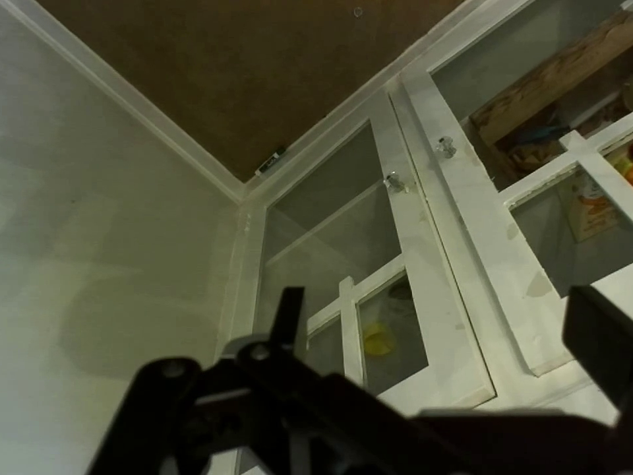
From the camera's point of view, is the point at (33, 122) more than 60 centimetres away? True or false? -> True.
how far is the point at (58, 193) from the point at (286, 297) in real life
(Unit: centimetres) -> 89.5 centimetres.
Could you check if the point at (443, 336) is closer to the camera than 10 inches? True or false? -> False.
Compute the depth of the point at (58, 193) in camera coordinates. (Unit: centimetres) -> 90.8 centimetres.
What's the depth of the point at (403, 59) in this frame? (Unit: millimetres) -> 1147 millimetres.
